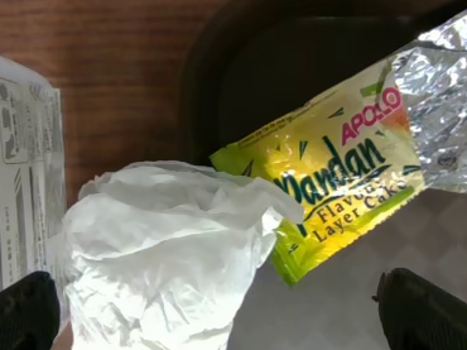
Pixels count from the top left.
### Which appears later when sweeping across the photo from right to left, the yellow-green snack wrapper or the white tissue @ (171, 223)? Return JSON.
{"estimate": "the white tissue"}

### After spinning the image half a turn, is the yellow-green snack wrapper on the left-hand side? Return JSON.
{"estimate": "yes"}

